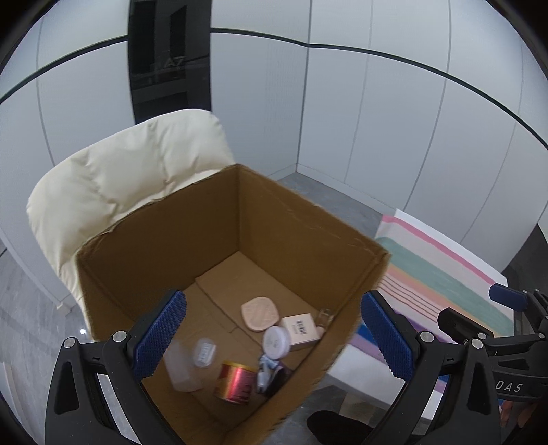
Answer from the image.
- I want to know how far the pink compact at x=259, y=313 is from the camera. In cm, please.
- approximately 34.9 centimetres
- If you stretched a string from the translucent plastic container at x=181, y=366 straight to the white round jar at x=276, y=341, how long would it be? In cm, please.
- approximately 14.9 centimetres
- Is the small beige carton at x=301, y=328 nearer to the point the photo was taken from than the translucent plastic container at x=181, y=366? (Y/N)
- N
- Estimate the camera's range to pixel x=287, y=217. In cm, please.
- approximately 32.2 centimetres
